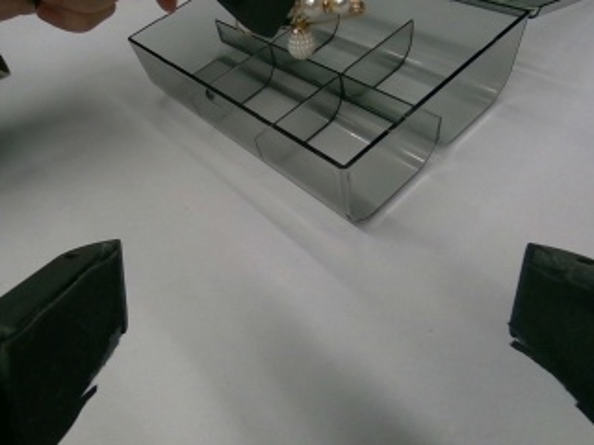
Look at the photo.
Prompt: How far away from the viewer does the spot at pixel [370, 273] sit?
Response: around 174 millimetres

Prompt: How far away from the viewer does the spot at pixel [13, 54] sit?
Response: around 367 millimetres

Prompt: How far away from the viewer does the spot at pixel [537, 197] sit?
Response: around 181 millimetres

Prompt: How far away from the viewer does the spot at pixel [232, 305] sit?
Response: around 176 millimetres

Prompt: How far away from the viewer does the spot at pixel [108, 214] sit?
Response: around 222 millimetres

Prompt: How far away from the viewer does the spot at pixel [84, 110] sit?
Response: around 288 millimetres

